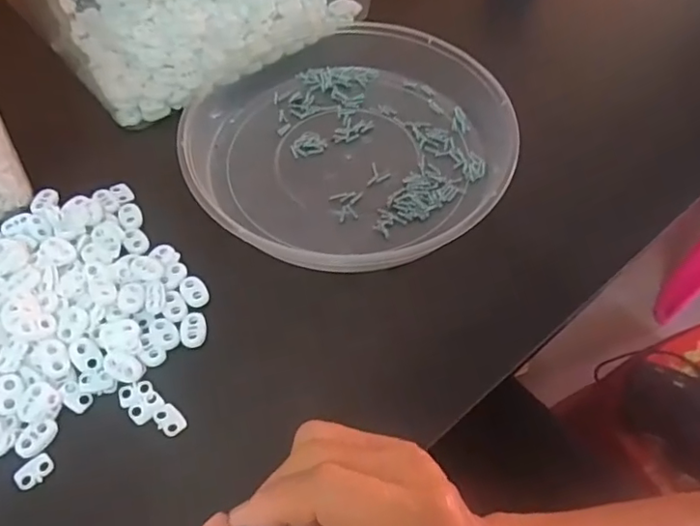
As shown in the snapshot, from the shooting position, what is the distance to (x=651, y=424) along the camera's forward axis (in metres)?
0.610

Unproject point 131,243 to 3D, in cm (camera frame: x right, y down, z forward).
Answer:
(-14.6, -1.3, 37.8)

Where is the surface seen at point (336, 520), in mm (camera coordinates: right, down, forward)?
(-5, 94, 206)

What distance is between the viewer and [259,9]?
1.659 feet

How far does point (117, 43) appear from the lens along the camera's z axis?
48.4 centimetres

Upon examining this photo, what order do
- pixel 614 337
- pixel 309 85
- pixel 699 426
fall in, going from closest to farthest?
pixel 309 85, pixel 699 426, pixel 614 337

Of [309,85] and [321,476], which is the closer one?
[321,476]

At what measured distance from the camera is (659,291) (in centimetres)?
118.8

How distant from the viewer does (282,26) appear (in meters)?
0.493

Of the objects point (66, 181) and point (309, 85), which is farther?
point (309, 85)

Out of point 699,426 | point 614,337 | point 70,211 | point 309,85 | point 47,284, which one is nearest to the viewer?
point 47,284

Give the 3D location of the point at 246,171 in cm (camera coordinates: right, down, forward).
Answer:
(-7.7, -6.8, 42.3)

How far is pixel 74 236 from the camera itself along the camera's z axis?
37.2 centimetres

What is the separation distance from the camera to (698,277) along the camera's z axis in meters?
1.112

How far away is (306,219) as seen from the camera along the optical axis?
400 millimetres

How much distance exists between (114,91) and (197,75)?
6.5 centimetres

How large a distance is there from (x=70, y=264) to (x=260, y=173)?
145mm

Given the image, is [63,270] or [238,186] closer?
[63,270]

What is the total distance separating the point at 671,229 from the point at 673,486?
74.8 centimetres

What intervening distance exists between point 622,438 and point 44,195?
0.603 metres

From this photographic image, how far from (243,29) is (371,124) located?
0.141 m

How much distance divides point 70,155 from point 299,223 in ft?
0.615

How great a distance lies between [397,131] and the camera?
44.7cm
